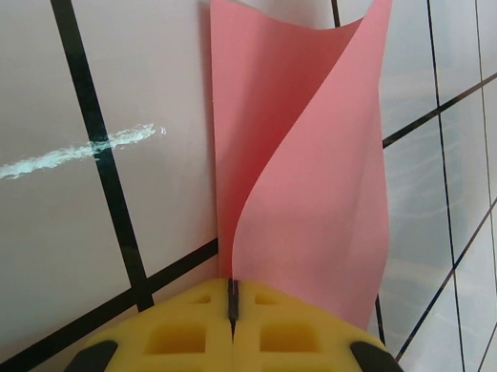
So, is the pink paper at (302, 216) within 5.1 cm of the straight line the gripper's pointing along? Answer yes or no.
Yes.
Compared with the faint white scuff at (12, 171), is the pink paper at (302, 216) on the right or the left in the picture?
Right.
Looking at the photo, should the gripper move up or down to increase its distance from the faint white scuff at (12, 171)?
Down.
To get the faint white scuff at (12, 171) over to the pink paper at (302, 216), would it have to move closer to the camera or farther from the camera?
Farther.
